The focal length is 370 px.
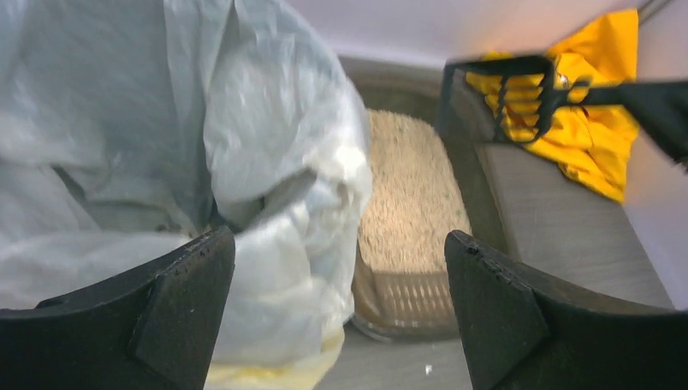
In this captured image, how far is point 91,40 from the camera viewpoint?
26.1 cm

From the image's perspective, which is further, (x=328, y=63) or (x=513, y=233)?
(x=513, y=233)

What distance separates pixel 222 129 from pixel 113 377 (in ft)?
0.775

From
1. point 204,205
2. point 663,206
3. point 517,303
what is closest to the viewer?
point 517,303

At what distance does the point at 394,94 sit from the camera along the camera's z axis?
0.562 m

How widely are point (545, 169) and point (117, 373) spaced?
75.0cm

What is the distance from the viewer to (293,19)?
0.255m

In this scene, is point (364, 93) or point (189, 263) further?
point (364, 93)

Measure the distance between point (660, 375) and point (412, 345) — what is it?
43.2cm

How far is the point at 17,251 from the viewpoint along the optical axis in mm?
142

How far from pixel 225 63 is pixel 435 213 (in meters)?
0.360

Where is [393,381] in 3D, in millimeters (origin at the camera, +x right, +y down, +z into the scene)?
(57, 214, 425)

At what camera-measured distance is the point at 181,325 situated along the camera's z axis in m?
0.102

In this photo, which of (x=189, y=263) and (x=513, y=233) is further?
(x=513, y=233)

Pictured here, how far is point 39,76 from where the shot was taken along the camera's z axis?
9.27 inches

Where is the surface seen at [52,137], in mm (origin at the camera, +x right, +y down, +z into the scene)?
(-190, -37, 239)

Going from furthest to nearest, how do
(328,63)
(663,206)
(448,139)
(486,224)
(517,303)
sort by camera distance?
(663,206) → (448,139) → (486,224) → (328,63) → (517,303)

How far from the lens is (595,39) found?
0.718 metres

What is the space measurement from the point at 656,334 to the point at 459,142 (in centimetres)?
55.9

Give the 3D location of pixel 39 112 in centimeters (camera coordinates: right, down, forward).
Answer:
(-19.3, -5.2, 23.3)

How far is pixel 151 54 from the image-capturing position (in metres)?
0.286

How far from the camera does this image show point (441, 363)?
45.3cm

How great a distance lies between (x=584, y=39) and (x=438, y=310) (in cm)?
65.5
